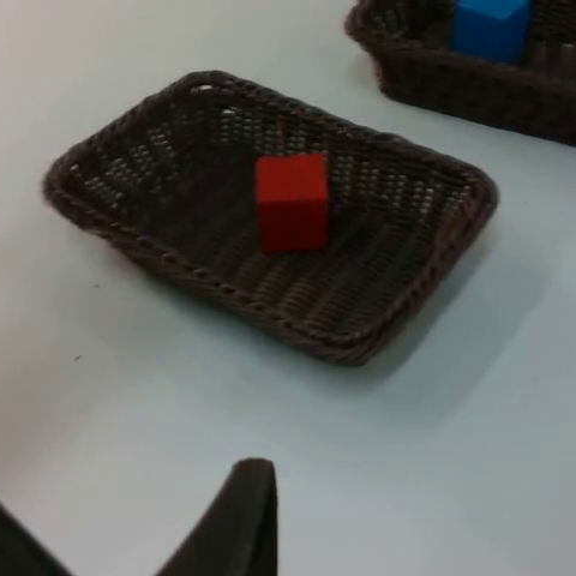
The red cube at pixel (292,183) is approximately 4.8 centimeters in width.
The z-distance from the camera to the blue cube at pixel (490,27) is 64.1 centimeters.
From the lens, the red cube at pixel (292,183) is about 50.9 centimeters away.
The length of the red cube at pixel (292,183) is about 6.7 centimeters.
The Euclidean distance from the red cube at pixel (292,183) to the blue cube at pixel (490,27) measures 26.6 centimeters.
